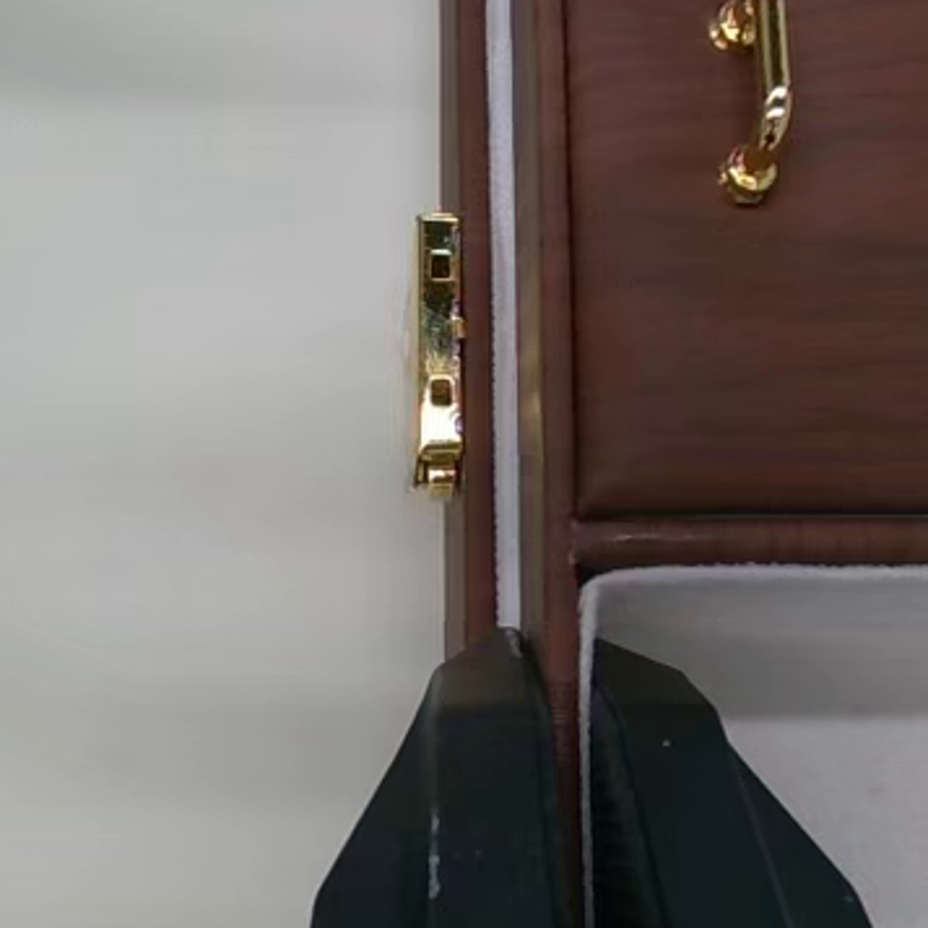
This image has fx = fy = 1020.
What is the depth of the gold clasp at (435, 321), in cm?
12.3
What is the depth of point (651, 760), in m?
0.070
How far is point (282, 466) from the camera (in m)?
0.170
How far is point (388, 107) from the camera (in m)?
0.185
